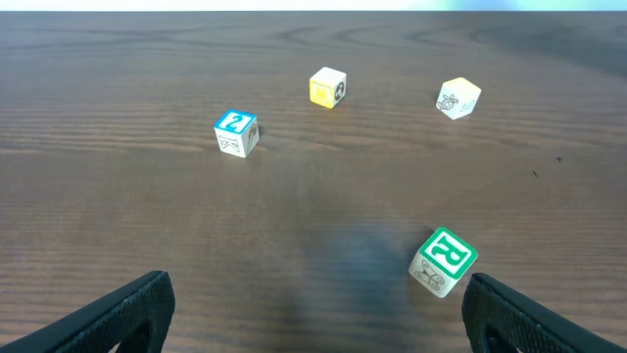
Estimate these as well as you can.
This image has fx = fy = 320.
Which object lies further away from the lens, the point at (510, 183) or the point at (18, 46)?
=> point at (18, 46)
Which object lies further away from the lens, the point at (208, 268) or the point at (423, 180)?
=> point at (423, 180)
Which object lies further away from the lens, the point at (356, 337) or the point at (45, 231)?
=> point at (45, 231)
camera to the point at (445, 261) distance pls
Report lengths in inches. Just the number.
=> 8.0
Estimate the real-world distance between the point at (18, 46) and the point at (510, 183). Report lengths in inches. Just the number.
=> 25.7
